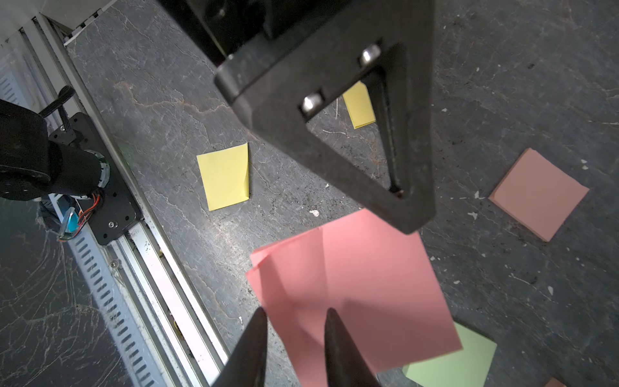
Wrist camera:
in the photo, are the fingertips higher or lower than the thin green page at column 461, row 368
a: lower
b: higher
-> b: higher
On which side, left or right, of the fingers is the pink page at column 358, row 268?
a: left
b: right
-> b: right
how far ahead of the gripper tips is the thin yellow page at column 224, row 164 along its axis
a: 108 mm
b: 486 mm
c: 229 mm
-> c: 229 mm
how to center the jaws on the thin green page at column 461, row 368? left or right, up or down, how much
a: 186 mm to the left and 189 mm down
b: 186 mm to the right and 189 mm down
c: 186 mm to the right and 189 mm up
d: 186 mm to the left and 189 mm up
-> b: 186 mm to the right and 189 mm down
